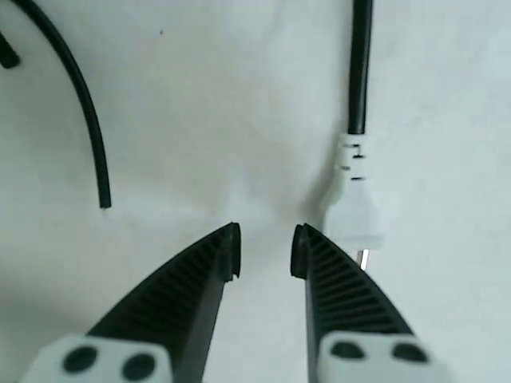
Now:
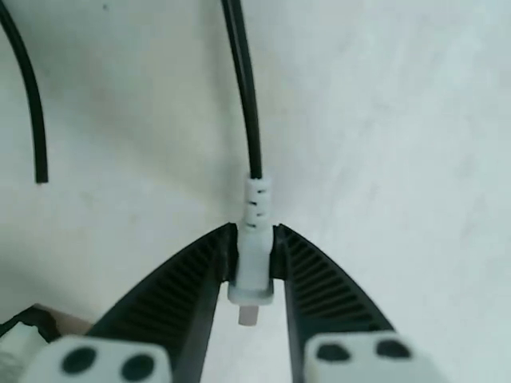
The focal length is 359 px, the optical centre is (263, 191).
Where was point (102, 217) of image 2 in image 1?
[145, 246]
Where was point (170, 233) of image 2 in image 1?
hidden
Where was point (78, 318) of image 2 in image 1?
hidden
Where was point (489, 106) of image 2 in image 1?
out of view
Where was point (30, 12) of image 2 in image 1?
[81, 41]
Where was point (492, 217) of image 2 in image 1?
out of view
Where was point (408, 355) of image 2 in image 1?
on the gripper
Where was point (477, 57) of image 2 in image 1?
out of view
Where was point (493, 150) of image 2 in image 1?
out of view
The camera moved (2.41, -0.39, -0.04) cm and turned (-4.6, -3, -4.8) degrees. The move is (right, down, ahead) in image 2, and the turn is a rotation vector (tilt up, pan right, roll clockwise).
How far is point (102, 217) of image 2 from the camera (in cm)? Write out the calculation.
In image 1: (145, 246)
Lens distortion: small
Without the rotation = (145, 246) rotated by (4.6, 3, 4.8) degrees = (163, 207)
Shift in x = 163 − 102 = 61 px
Pixels from centre = 163 − 263 = -100 px
Depth = (focal length × move right − pixels from centre × move ahead) ÷ shift = (359 × 2.41 − (-100) × (-0.04)) ÷ 61 = (865.19 − 4) ÷ 61 = 861.19 ÷ 61 = 14.1 cm
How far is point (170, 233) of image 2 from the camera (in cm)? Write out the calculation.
In image 1: hidden, so can't triangulate
Depth ≈ 14.1 cm
